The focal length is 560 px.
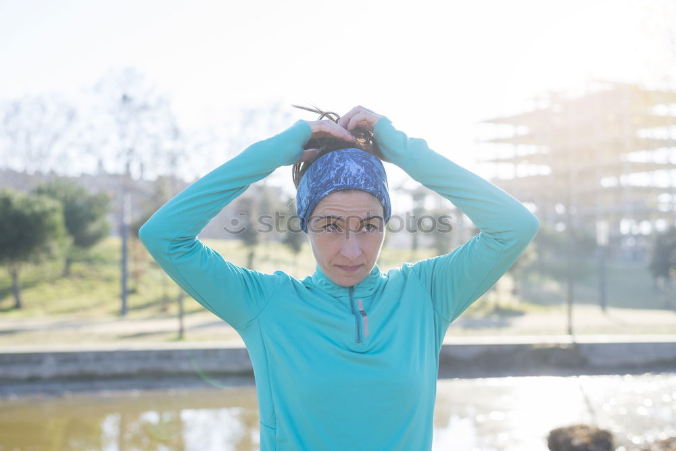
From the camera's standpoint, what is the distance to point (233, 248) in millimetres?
28375

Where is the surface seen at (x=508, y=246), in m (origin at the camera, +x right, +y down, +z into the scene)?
(0.44, 0.05, 1.47)

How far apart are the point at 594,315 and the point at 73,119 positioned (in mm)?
26399

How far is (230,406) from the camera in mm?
6090

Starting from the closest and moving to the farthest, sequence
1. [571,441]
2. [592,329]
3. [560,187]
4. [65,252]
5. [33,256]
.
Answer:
[571,441] → [592,329] → [33,256] → [65,252] → [560,187]

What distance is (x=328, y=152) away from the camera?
59.9 inches

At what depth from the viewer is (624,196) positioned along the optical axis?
44.0m

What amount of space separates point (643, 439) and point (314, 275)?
15.2 feet

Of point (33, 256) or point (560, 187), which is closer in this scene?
point (33, 256)

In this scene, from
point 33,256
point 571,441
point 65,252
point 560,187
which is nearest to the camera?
point 571,441

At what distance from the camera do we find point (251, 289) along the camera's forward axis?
143 centimetres

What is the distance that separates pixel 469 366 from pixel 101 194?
19.5 meters

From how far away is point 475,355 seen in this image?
7.43 metres

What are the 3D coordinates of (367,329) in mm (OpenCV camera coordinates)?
(72, 254, 1374)

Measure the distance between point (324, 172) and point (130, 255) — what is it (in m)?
23.0

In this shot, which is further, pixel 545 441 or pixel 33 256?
pixel 33 256

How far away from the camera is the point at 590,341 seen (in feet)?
25.9

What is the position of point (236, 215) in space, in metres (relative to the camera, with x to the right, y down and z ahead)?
(-5.42, -0.56, 30.09)

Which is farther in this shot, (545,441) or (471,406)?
(471,406)

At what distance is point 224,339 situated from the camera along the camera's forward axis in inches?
398

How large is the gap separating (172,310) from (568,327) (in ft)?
36.8

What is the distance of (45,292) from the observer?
1888 cm

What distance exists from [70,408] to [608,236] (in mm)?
45147
